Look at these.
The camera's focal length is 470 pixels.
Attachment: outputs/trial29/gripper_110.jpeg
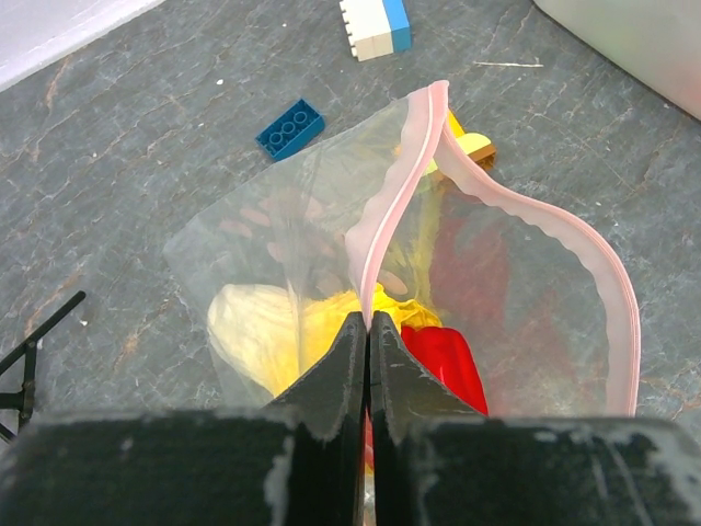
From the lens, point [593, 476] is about 3cm away.
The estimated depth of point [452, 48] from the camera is 49cm.
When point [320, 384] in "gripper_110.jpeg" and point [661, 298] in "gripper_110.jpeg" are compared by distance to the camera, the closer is point [320, 384] in "gripper_110.jpeg".
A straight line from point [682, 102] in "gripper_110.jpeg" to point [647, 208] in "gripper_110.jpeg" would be 10cm long.
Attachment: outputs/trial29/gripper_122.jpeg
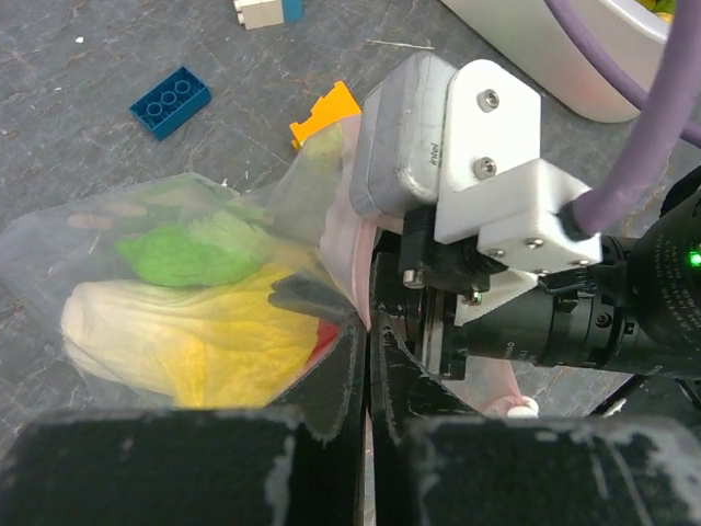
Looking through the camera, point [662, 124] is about 8cm away.
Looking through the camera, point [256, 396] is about 29cm away.
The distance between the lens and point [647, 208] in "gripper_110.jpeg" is 41cm.
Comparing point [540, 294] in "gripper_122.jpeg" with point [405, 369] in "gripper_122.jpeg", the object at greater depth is point [540, 294] in "gripper_122.jpeg".
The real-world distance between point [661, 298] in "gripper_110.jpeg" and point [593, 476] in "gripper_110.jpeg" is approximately 43cm.
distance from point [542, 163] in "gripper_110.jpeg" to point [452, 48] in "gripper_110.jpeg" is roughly 16cm
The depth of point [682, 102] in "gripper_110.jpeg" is 41cm.
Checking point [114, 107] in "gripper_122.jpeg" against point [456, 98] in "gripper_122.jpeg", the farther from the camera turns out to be point [114, 107] in "gripper_122.jpeg".
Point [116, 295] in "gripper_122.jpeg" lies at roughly 35cm from the camera.
